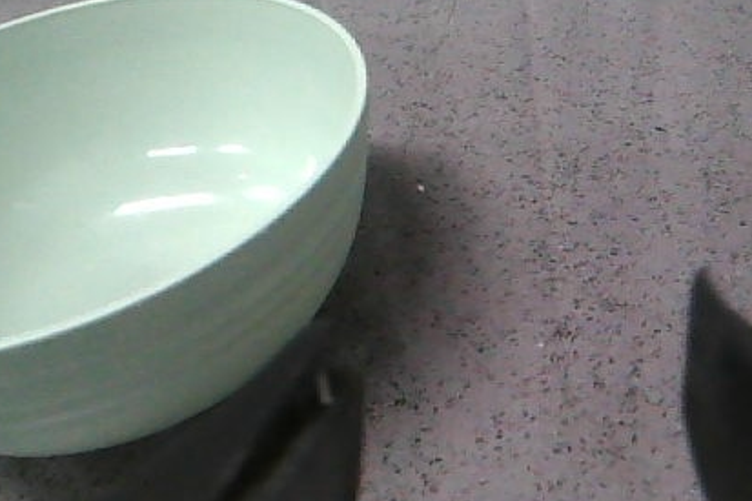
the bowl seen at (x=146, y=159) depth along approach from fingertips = 26.3 cm
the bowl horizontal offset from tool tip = Left 15.8 cm
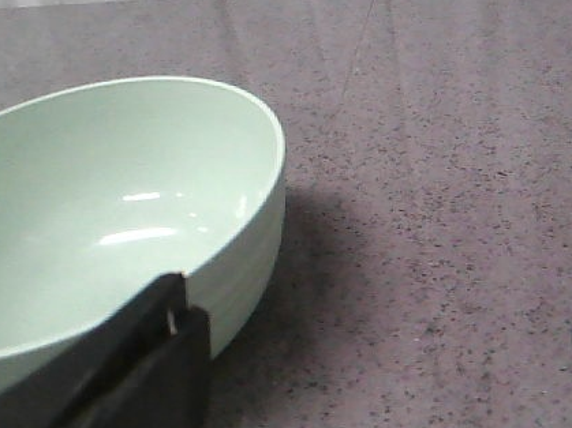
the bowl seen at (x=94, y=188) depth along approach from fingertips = 25.8 cm
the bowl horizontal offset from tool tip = Left 16.7 cm
